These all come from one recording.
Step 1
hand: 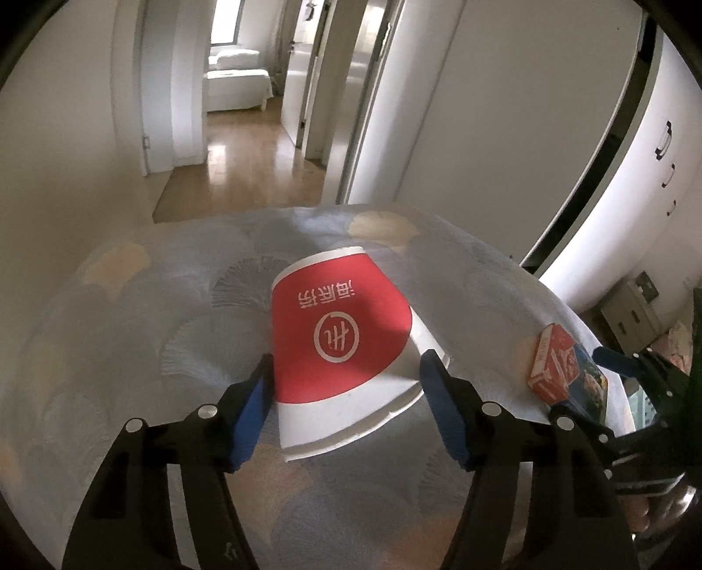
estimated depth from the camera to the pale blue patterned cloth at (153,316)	128 mm.
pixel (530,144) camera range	420 mm.
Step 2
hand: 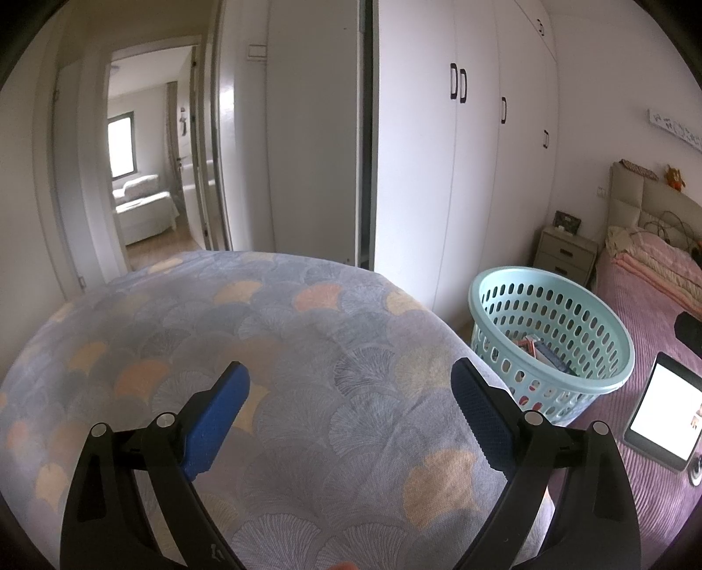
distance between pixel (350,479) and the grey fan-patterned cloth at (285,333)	143 mm.
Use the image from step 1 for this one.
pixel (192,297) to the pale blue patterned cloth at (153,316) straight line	27 mm.
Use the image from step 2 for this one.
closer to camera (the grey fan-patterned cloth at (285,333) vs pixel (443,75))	The grey fan-patterned cloth at (285,333).
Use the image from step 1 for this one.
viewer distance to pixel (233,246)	171 mm.
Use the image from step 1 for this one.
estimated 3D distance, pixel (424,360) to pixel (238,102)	3634 mm.
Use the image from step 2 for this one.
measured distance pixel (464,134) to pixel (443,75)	227 mm.
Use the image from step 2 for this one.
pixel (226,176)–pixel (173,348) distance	880 mm.
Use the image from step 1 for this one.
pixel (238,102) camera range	2500 mm.
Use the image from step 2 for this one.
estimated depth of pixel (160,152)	3437 mm.
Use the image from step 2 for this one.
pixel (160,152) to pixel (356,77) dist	4944 mm.
